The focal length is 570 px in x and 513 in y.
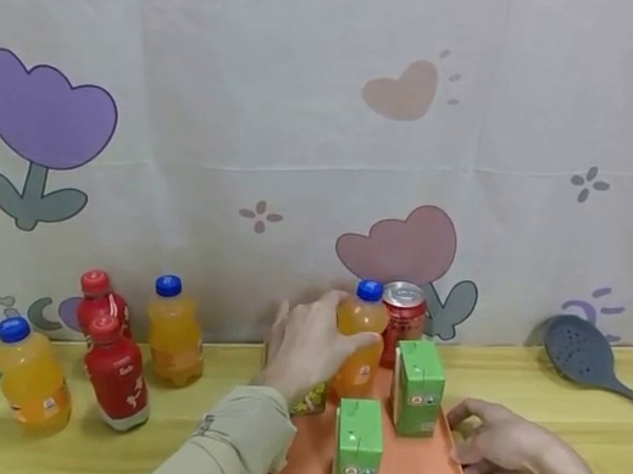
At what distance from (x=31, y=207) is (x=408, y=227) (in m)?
0.446

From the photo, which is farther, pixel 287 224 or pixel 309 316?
pixel 287 224

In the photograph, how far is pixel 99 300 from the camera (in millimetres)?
642

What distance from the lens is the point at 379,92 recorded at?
59.2 cm

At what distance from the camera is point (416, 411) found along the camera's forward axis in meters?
0.626

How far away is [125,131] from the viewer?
1.938 ft

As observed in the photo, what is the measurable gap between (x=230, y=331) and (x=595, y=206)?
1.638ft

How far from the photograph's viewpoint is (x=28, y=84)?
563 millimetres

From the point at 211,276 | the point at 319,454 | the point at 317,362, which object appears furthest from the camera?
the point at 211,276

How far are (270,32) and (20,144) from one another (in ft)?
0.983

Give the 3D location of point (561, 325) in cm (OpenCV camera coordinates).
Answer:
(32.8, 13.2, 77.1)

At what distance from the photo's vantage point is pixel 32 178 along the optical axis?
2.035ft

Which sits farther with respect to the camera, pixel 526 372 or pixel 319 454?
pixel 526 372

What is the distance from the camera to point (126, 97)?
569 millimetres

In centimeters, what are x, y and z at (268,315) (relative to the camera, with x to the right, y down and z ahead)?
(-6.5, 11.8, 76.3)

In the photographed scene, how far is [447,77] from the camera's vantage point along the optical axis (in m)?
0.591

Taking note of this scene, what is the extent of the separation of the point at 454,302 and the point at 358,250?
0.530 feet

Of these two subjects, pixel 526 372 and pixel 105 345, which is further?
pixel 526 372

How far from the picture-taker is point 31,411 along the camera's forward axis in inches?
23.27

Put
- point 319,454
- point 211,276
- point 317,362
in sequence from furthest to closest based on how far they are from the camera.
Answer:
point 211,276
point 319,454
point 317,362

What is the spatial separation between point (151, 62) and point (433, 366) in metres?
0.452

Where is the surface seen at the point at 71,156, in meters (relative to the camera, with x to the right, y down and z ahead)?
(-0.265, -0.097, 0.603)

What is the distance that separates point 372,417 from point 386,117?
34.1 cm
